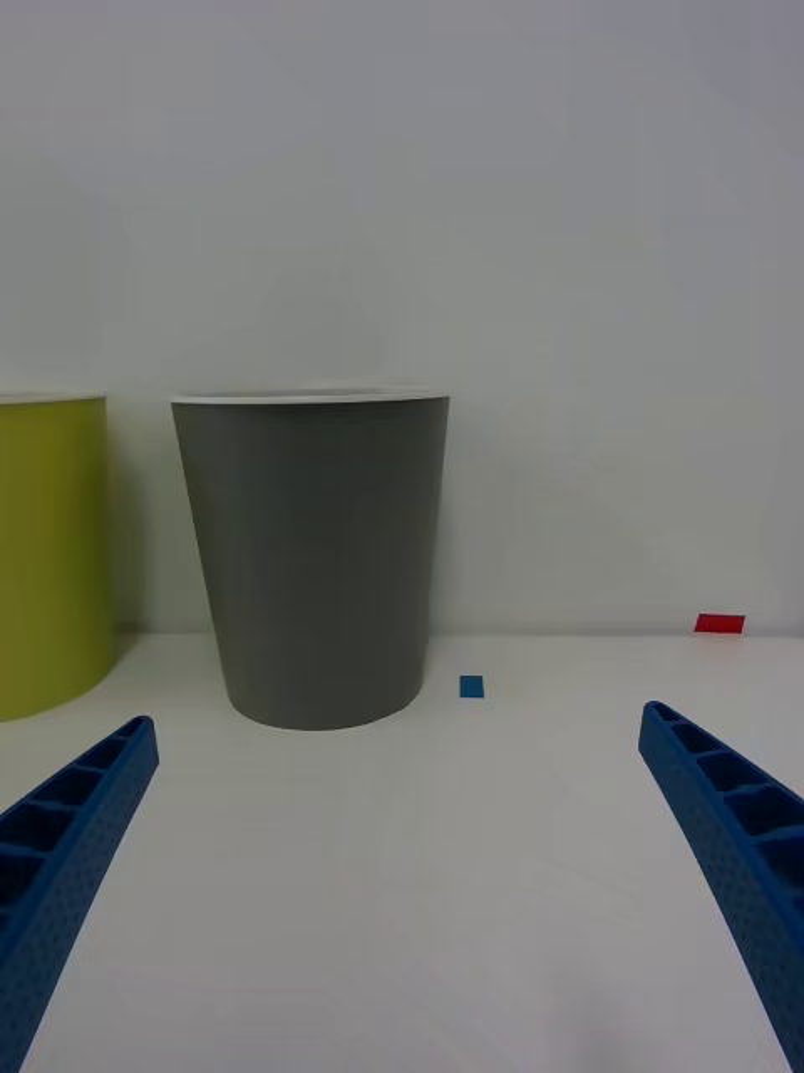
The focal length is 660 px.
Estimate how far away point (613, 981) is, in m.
0.27
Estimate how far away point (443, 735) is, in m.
0.45
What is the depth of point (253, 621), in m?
0.44
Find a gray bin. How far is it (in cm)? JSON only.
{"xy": [315, 554], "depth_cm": 41.3}
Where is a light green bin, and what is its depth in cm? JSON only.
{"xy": [47, 564], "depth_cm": 46.2}
